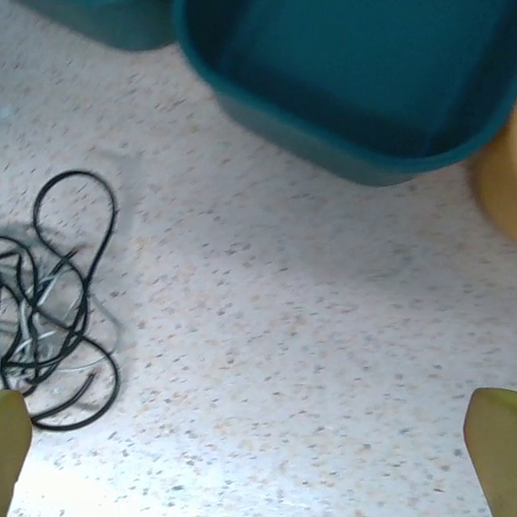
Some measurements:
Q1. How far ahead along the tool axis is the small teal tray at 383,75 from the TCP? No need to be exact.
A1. Around 21 cm to go.

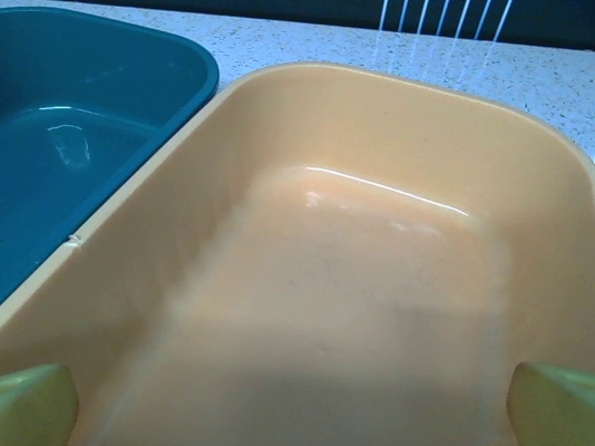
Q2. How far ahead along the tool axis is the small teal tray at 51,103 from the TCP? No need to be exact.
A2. Around 22 cm to go.

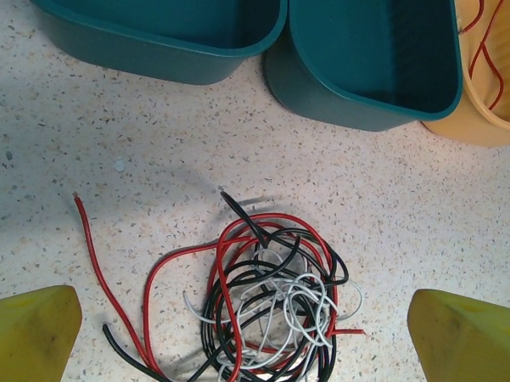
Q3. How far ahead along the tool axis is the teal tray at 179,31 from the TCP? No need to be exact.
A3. Around 21 cm to go.

